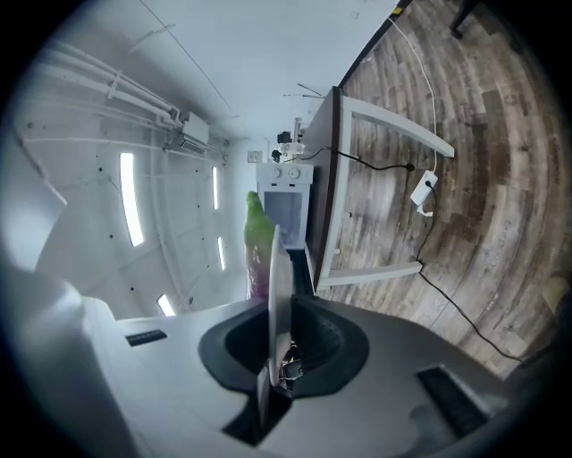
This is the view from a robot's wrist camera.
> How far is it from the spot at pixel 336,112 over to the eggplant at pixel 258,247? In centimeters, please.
45.3 cm
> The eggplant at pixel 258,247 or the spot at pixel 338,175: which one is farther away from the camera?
The spot at pixel 338,175
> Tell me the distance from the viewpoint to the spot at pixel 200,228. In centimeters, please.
366.2 cm
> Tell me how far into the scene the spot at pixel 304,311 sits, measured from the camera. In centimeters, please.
8.8 cm
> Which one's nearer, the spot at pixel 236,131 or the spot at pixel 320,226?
The spot at pixel 320,226
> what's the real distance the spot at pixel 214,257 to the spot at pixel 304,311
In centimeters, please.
519.7 cm
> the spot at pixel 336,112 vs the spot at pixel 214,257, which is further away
The spot at pixel 214,257
